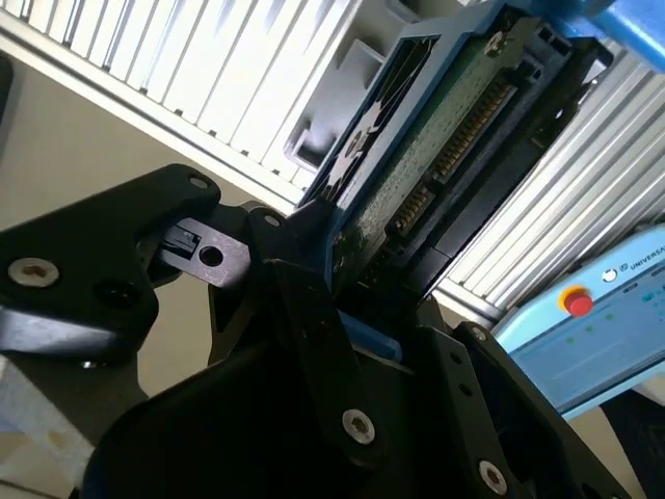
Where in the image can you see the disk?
(447, 135)

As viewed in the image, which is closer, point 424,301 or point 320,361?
point 320,361

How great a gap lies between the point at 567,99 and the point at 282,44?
37.2cm

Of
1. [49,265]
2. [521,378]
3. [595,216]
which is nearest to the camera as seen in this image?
[49,265]

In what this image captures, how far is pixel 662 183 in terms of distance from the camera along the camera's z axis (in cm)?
46.6

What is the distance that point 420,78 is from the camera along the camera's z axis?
0.137 m

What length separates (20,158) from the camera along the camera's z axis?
129.3 centimetres

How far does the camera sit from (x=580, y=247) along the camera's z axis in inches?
19.93

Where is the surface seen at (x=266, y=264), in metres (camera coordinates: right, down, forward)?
(-0.015, 0.004, 0.097)

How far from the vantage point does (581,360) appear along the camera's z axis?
549 millimetres

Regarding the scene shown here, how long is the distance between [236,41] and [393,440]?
42.9 centimetres

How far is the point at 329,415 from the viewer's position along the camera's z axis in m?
0.066

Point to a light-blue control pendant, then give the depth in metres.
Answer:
[599, 322], 0.523 metres

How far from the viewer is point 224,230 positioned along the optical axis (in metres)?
0.107

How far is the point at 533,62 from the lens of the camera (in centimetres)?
10.0

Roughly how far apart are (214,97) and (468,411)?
0.434 meters

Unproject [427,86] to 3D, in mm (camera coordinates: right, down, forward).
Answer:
(30, -50, 127)

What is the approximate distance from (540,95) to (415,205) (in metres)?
0.041

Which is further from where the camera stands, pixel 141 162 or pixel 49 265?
pixel 141 162
